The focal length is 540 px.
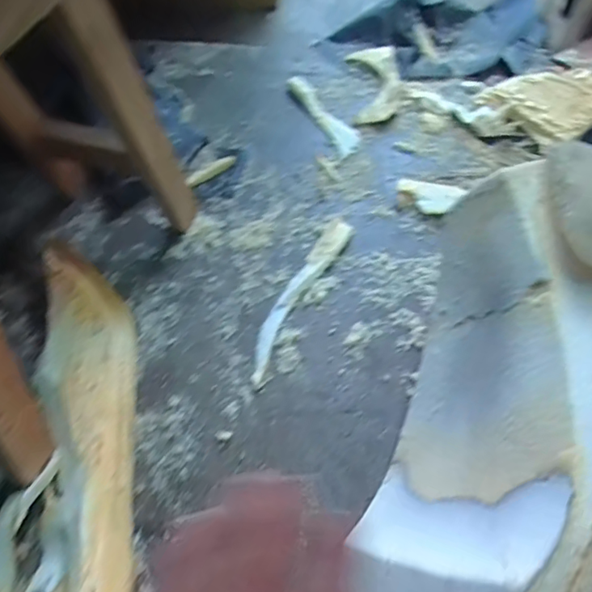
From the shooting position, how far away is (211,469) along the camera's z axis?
0.624 meters

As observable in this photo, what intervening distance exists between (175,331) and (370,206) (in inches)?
13.74

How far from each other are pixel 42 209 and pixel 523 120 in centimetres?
76.5

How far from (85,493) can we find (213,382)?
0.618 feet

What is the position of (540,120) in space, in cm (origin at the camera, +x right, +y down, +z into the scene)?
(38.1, -27.4, 84.7)

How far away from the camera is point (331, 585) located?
20.9 centimetres

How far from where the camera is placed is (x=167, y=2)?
4.810 feet

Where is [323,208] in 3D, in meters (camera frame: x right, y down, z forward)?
(0.042, -0.135, 0.836)

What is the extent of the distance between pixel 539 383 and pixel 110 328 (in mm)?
518

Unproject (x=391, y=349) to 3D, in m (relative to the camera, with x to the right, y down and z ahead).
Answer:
(0.122, 0.069, 0.698)

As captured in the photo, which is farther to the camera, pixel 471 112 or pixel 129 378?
pixel 471 112

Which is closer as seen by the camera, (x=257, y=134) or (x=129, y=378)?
(x=129, y=378)

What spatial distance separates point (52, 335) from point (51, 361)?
0.123 ft

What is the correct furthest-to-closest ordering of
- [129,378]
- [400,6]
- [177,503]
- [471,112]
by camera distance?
[400,6], [471,112], [129,378], [177,503]

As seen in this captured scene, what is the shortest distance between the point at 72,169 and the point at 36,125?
3.32 inches

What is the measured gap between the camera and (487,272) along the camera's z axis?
49.8 cm

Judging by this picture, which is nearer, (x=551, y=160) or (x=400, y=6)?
(x=551, y=160)

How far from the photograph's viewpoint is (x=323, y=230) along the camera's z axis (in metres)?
0.816

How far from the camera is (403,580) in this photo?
0.406m

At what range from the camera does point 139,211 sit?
83.5 centimetres

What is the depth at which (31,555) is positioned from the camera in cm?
57.5

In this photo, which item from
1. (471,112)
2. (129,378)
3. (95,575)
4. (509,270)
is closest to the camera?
(509,270)

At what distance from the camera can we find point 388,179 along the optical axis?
0.857 m
